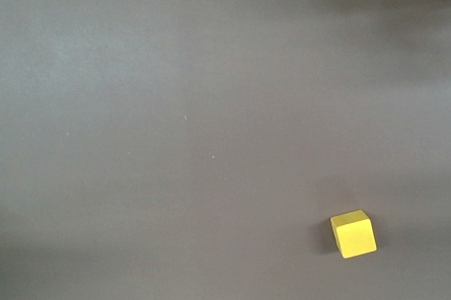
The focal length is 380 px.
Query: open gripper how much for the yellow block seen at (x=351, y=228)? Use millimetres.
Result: That'd be about 51 mm.
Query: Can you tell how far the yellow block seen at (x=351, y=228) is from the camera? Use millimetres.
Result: Estimated at 524 mm.
